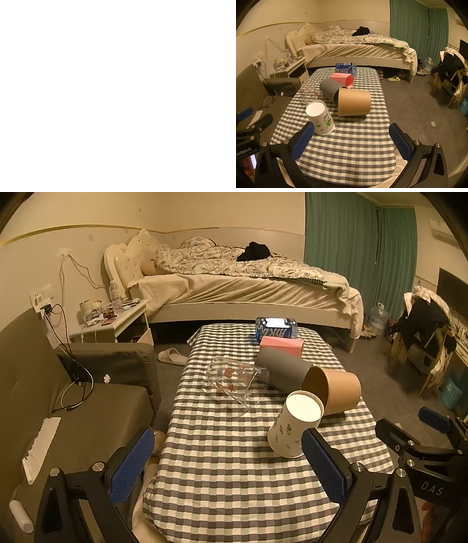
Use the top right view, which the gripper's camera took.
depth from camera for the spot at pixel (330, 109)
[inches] ~12.1 in
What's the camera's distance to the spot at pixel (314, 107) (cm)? ~21.3 cm
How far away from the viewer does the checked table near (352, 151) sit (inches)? ~7.8 in
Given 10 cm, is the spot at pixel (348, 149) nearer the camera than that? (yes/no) No
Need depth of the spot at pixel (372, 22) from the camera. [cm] ~190.0 cm
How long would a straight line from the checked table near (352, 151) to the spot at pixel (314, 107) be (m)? ~0.150 m
